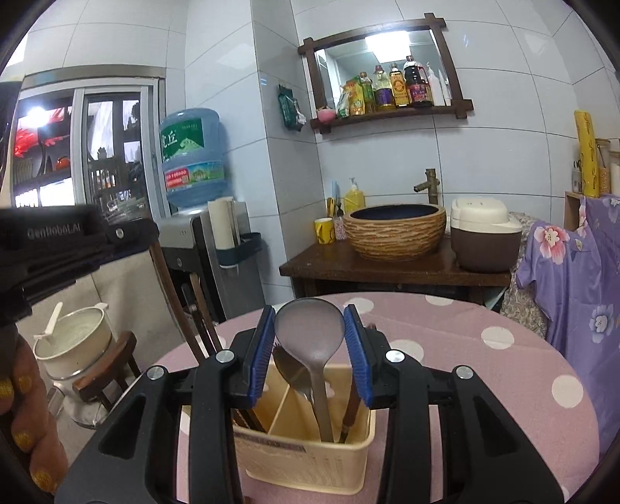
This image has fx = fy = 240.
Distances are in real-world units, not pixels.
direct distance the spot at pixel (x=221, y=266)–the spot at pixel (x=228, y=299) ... 15.1 cm
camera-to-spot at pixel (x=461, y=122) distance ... 77.1 cm
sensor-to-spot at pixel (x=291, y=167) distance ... 94.5 cm
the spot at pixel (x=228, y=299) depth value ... 86.6 cm
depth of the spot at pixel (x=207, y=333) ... 18.6 cm
